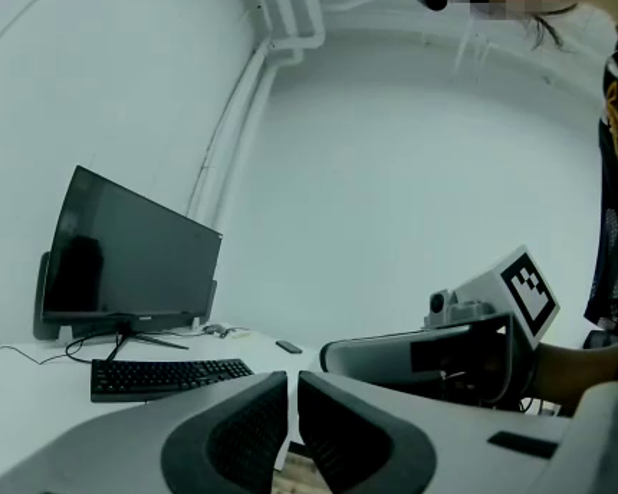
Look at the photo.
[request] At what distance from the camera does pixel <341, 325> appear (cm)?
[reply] Its depth is about 113.6 centimeters.
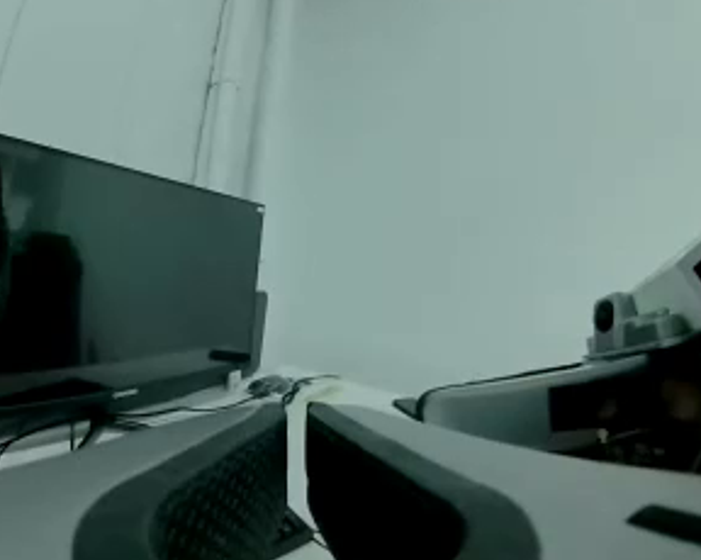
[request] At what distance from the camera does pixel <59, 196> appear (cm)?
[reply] Its depth is about 39.0 centimeters.
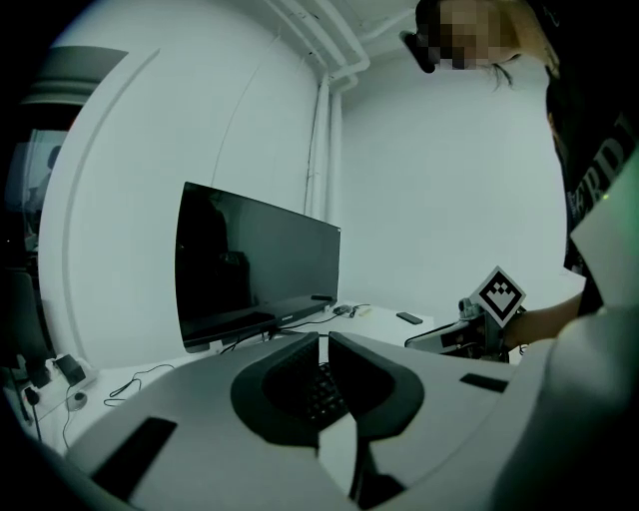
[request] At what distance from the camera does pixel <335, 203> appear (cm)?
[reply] Its depth is about 101.2 centimeters.
